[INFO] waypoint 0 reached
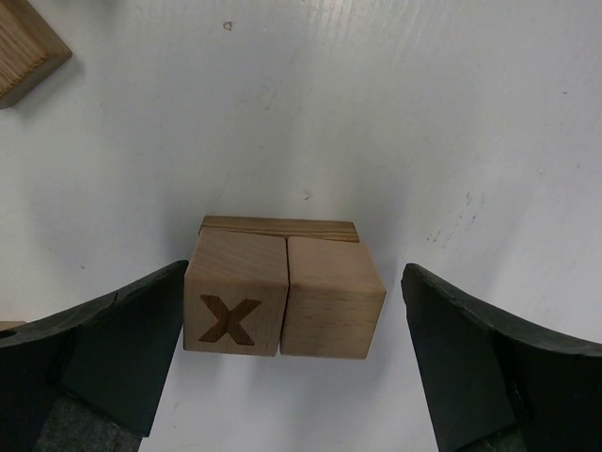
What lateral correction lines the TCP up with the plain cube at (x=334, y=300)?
Right by 1.3 centimeters.
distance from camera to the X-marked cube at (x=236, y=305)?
Approx. 11.0 centimeters.
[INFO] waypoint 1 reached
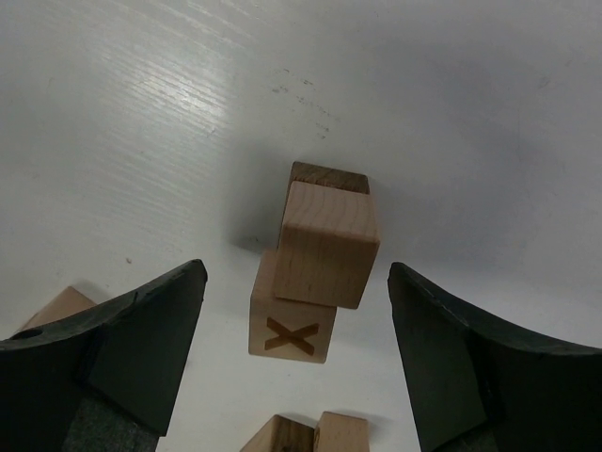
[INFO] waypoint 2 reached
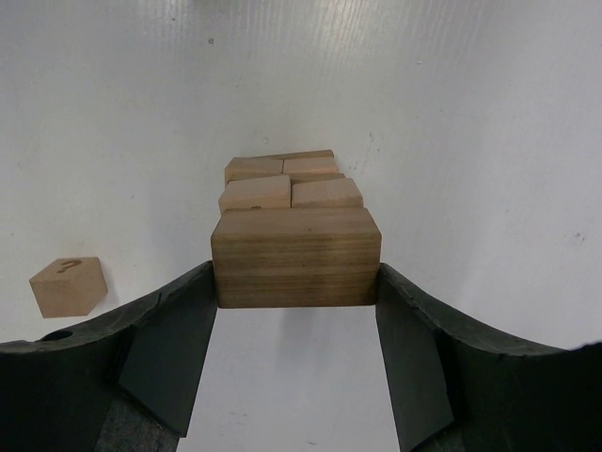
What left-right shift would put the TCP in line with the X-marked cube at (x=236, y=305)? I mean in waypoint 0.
Left by 1.6 centimeters.
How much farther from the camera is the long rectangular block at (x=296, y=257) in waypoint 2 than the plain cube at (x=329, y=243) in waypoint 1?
2.1 centimeters.
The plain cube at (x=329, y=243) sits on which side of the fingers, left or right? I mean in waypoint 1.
Right.
